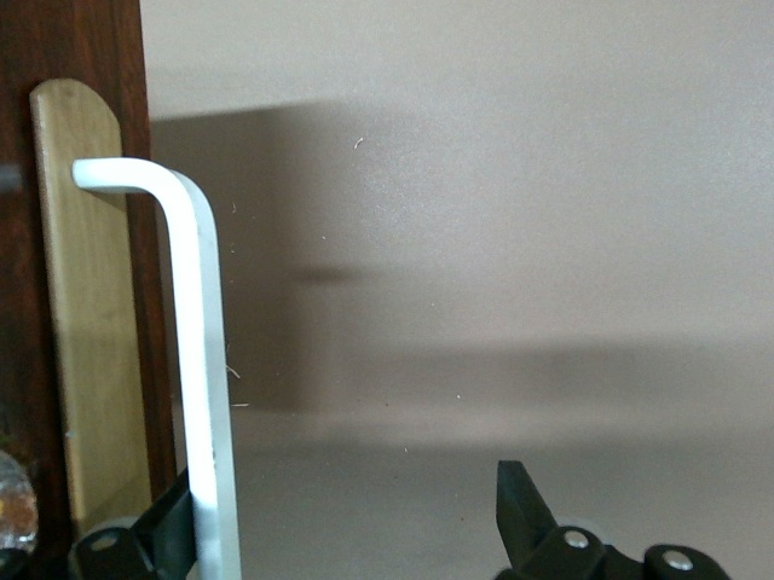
- Could you work out how far sideways the hand must move to line up with the white metal bar handle at (122,174)?
- 59 millimeters to the left
